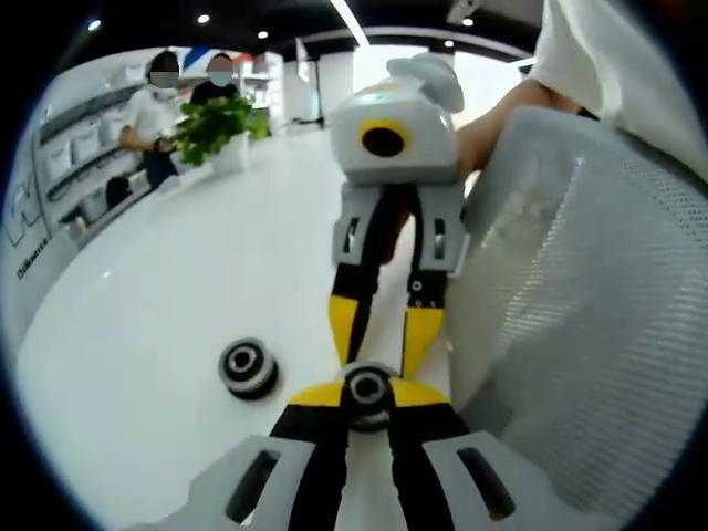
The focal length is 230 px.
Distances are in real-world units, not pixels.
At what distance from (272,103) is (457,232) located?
180.67 inches

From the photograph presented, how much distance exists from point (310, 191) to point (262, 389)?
1.214 ft

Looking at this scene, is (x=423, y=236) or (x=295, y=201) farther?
(x=295, y=201)

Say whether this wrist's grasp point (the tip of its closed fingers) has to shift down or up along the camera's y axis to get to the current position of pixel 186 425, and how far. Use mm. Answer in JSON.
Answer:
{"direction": "down", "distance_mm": 50}

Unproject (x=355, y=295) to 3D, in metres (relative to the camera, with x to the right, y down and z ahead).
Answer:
(-0.003, 0.014, 0.144)

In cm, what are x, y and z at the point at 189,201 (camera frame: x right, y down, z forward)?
(-45.6, -18.8, 48.4)

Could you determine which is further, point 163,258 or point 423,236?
point 163,258

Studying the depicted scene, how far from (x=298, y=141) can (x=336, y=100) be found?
385.6 centimetres

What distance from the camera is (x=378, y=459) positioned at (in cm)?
10.1

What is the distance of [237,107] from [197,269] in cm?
60.2

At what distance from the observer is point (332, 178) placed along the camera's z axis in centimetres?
47.5

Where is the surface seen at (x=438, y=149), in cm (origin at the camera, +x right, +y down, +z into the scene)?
(4.2, -6.7, 11.2)

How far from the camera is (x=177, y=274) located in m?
0.239

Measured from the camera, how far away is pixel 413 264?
137mm

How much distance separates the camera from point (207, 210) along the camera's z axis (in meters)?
0.406

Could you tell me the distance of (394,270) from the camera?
9.06 inches

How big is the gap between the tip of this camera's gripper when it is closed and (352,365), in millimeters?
20

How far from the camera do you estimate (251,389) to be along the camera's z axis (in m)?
0.121

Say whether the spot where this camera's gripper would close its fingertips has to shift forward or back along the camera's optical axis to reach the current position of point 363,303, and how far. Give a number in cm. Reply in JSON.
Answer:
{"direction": "forward", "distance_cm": 3.0}

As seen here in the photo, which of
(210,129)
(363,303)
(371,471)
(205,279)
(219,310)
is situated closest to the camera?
(371,471)

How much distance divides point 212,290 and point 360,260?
6.84 inches

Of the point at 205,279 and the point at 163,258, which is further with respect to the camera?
the point at 163,258

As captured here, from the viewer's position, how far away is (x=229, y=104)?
50.9cm

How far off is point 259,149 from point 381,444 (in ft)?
4.335

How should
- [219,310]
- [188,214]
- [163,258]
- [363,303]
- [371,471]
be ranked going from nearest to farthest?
1. [371,471]
2. [363,303]
3. [219,310]
4. [163,258]
5. [188,214]

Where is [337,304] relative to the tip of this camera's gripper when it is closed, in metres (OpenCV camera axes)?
(-0.018, -0.038, 0.030)

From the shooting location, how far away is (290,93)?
3.576m
